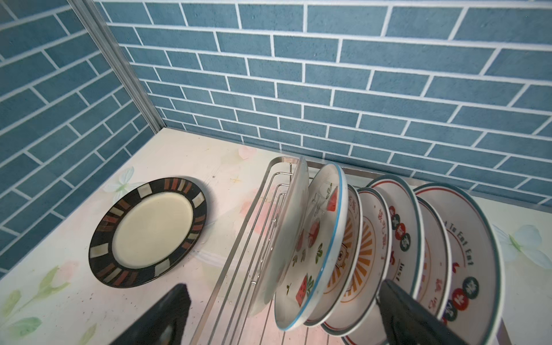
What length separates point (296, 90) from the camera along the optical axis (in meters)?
0.42

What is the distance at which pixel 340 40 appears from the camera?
33.1 cm

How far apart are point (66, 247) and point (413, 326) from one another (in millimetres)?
608

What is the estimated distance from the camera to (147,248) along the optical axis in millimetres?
387

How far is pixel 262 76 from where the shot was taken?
428 mm

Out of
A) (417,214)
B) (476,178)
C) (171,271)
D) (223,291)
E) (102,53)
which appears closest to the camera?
(417,214)

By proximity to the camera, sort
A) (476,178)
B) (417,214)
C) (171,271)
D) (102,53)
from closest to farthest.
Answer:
(417,214)
(171,271)
(476,178)
(102,53)

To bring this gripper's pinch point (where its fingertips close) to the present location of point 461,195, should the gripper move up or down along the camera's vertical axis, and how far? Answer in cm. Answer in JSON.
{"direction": "up", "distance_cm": 3.7}

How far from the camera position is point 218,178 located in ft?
1.62

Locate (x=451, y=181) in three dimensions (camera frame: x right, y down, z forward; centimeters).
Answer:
(40.0, 0.1, 45.4)

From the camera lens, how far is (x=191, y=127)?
2.101ft

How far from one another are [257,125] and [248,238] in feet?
0.95

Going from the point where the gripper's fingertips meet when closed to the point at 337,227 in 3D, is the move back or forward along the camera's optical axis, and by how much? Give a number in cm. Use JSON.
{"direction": "forward", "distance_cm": 8.0}

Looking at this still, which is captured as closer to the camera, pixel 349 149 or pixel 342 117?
pixel 342 117

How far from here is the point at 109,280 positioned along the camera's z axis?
338 millimetres

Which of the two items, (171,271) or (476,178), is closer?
(171,271)

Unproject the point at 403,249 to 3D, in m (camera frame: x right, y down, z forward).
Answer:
(0.129, 0.067, 0.204)

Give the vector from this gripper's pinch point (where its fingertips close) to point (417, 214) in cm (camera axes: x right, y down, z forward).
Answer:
(12.6, -2.2, 8.3)

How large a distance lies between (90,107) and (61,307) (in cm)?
42.4

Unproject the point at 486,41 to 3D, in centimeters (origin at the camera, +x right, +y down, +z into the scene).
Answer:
(29.0, -18.5, 27.4)

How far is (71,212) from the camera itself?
1.641 feet

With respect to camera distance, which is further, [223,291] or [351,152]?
[351,152]

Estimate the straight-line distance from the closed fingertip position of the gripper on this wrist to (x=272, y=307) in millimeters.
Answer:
271

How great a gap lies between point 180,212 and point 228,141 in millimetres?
242

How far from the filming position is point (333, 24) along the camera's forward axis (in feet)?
1.05

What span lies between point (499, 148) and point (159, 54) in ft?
2.49

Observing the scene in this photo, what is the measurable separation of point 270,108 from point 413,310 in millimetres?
467
